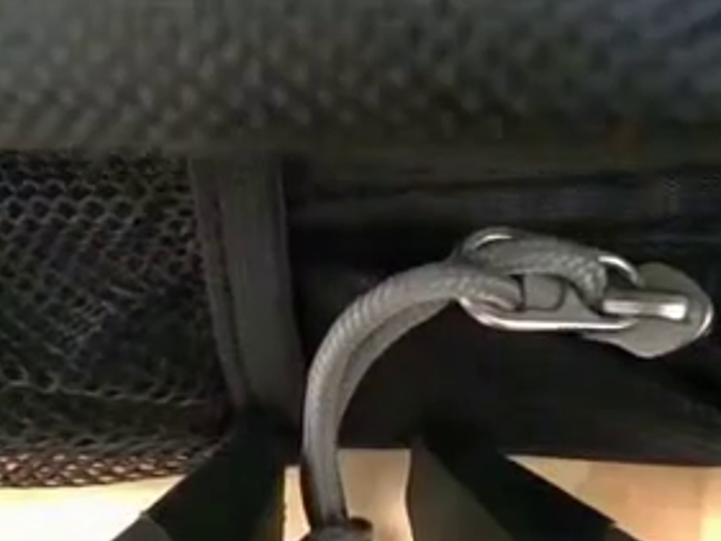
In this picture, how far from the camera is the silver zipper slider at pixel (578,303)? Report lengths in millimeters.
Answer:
~89 mm.
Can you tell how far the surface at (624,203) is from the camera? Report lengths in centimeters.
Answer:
~9.4 cm.
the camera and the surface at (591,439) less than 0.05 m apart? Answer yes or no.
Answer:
No.
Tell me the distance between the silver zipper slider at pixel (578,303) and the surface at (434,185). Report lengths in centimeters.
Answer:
~2.0 cm.
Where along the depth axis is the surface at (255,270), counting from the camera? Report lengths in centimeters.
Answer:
~9.0 cm.
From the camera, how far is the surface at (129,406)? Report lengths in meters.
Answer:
~0.098 m.
